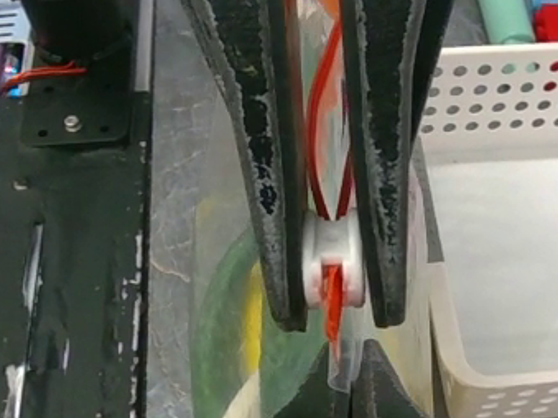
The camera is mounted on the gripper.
the slider at pixel (333, 280) observed depth: 105 millimetres
farther from lens, point (343, 219) or point (46, 201): point (46, 201)
point (547, 18) camera distance: 504 millimetres
sensor-to-point (242, 119) distance: 99 millimetres
point (427, 116) depth from viewpoint: 448 millimetres
